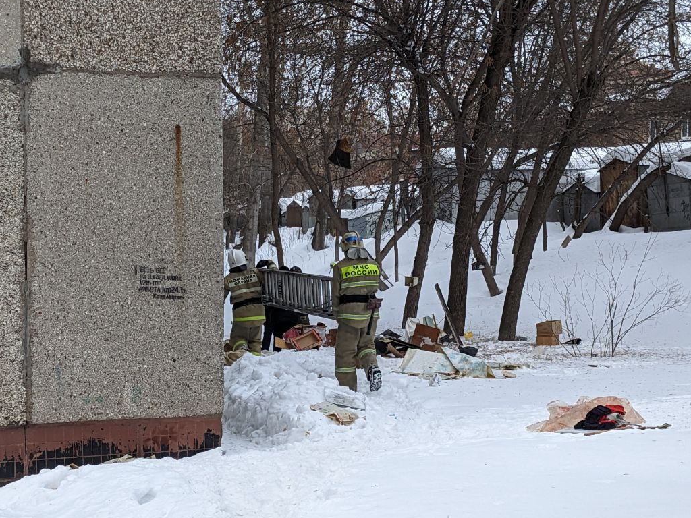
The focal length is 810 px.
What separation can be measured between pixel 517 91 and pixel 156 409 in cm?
897

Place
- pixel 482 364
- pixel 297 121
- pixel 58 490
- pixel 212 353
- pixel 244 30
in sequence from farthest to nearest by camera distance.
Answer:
pixel 297 121 → pixel 244 30 → pixel 482 364 → pixel 212 353 → pixel 58 490

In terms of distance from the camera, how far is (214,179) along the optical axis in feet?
18.4

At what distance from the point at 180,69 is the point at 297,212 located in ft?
131

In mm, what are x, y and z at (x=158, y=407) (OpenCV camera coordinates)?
(-1276, 1018, 5498)

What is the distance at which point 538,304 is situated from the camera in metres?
18.9

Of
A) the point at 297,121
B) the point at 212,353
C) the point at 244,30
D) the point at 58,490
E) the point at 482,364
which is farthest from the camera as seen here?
the point at 297,121

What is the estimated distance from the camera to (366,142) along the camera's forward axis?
55.2 ft

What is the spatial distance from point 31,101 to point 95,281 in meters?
1.25

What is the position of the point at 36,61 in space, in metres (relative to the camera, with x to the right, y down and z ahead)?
(-2.02, -1.29, 5.25)

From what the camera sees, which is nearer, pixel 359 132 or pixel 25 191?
pixel 25 191

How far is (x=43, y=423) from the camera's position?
5.24 m

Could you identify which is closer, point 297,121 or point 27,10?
point 27,10

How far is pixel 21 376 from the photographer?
519cm

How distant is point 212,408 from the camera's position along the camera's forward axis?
563cm

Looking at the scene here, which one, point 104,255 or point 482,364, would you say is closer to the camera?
point 104,255

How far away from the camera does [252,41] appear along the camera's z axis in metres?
13.3

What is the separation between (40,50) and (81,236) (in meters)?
1.24

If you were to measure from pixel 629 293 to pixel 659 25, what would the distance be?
684cm

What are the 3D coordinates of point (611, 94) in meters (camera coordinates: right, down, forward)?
(4.66, -2.89, 14.37)

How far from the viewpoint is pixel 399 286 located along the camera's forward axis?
22691 mm

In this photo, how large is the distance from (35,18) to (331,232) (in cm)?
3259

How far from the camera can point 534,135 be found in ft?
41.7
